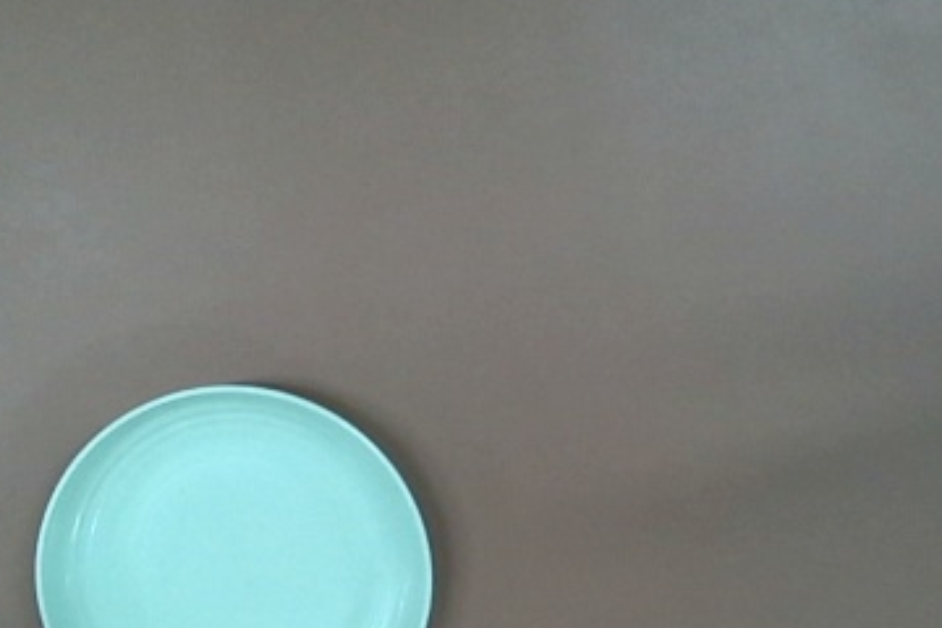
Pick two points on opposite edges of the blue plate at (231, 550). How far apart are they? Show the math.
Physical size ≈ 19.8 cm
Edge pixels: (37, 575), (430, 575)
Size in the image = 430 − 37 = 393 px
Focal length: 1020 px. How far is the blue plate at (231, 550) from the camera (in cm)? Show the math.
Depth = focal length × physical size / size in the image = 1020 × 19.8 / 393 = 51.4 cm
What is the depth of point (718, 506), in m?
0.525
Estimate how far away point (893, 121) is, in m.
0.496
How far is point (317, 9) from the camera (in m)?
0.488
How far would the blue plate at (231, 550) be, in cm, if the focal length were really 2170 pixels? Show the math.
Depth = focal length × physical size / size in the image = 2170 × 19.8 / 393 = 109.3 cm
